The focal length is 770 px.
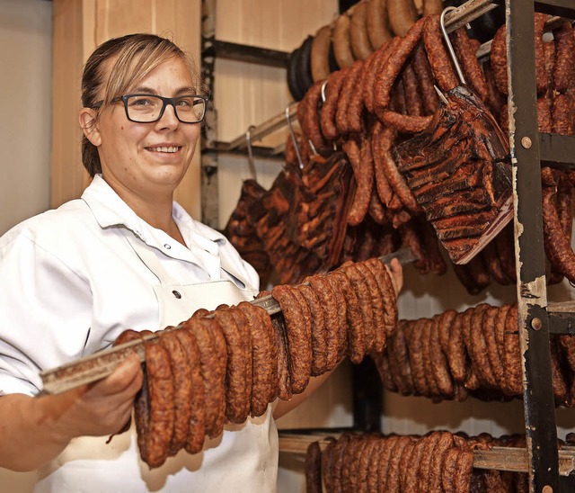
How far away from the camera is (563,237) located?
2889 mm

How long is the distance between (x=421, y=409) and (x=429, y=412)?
6 centimetres

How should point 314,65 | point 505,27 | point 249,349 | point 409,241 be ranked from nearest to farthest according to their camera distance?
1. point 249,349
2. point 505,27
3. point 409,241
4. point 314,65

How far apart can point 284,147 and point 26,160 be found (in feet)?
5.44

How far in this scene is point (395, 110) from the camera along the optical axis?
140 inches

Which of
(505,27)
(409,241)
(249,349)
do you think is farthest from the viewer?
(409,241)

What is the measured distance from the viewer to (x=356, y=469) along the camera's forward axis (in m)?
3.60

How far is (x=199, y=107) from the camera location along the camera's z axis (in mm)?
3002

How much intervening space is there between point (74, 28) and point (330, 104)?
1.79 metres

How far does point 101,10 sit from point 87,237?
2.24 m

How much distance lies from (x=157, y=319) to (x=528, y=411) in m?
1.28

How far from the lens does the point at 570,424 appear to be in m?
3.45

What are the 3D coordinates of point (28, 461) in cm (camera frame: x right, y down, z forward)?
(-75, 62, 224)

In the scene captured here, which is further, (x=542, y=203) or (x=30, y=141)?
(x=30, y=141)

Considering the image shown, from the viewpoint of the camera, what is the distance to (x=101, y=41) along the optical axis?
437cm

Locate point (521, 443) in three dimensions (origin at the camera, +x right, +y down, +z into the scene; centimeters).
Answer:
(101, 85, 331)

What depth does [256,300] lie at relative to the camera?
102 inches

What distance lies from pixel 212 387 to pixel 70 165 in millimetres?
2720

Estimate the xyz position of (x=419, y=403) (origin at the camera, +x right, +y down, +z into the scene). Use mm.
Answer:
(762, 908, 4457)

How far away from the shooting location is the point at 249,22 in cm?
528

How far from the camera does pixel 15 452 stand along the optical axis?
7.28ft

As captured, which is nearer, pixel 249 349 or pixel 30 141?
pixel 249 349
